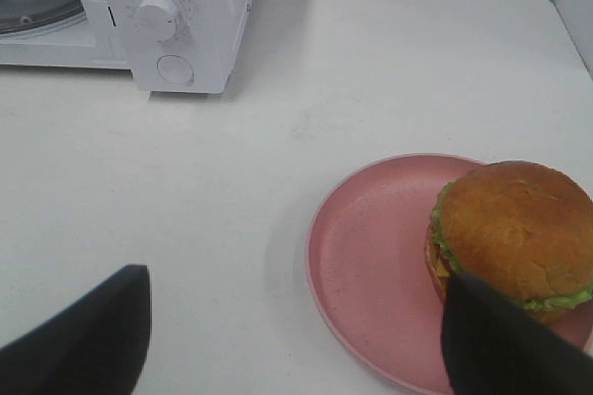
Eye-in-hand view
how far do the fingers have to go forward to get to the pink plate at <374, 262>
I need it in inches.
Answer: 9.2 inches
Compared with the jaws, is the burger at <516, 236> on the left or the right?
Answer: Right
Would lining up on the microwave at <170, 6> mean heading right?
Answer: No
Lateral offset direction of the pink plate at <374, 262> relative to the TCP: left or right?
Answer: Right
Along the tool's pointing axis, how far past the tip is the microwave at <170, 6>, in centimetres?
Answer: 37.5 centimetres
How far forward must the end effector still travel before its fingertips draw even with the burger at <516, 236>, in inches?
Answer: 6.1 inches
